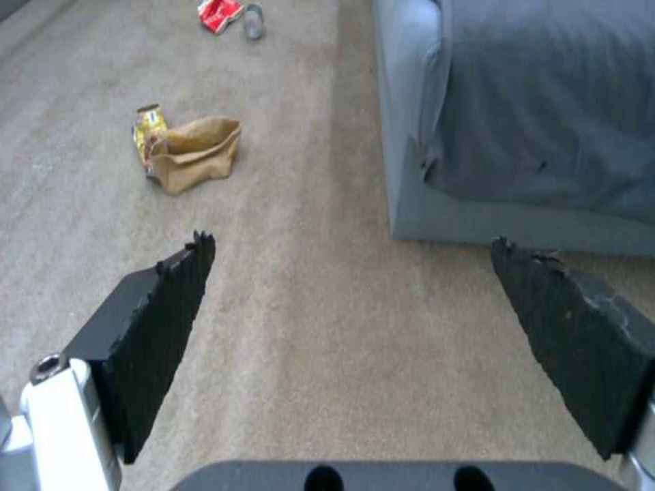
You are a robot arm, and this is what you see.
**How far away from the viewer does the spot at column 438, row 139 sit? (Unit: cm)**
39.7 cm

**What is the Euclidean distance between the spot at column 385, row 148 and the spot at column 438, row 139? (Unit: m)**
0.266 m

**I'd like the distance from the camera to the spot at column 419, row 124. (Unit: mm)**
407 mm

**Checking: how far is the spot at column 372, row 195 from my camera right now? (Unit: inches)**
26.2 in

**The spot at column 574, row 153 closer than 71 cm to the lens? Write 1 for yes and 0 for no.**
1

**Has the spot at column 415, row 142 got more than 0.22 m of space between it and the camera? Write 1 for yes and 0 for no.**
1

